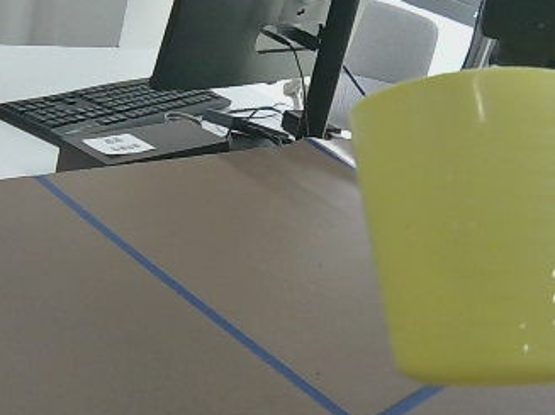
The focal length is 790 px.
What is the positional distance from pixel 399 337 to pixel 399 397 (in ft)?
0.949

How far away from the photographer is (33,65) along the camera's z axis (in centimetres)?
133.9

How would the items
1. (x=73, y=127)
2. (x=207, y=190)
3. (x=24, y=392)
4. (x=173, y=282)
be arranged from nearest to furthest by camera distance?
(x=24, y=392)
(x=173, y=282)
(x=207, y=190)
(x=73, y=127)

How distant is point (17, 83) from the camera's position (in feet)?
4.039

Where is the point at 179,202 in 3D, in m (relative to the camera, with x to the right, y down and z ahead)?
(-0.095, -0.005, 0.767)

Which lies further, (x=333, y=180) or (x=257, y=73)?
(x=257, y=73)

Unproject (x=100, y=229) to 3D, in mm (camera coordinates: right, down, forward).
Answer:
(-150, 19, 677)

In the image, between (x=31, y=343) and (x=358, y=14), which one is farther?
(x=358, y=14)

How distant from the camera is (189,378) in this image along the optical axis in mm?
525

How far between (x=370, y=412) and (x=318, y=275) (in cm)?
18.5

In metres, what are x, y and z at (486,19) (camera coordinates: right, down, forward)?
(0.084, -0.076, 0.312)

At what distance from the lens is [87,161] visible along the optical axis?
897mm

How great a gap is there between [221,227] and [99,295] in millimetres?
181

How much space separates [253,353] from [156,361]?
7.5cm

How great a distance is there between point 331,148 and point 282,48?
7.44 inches

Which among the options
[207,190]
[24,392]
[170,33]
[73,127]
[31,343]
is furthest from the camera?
[73,127]

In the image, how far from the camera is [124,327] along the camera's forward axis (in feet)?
1.835

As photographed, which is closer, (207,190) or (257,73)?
(207,190)

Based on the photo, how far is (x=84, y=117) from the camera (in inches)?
44.38

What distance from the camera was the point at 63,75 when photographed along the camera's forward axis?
52.40 inches

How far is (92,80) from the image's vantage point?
1.341 m

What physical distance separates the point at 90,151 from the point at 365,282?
0.370 m

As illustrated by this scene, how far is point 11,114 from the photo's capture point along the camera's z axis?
108.4 cm
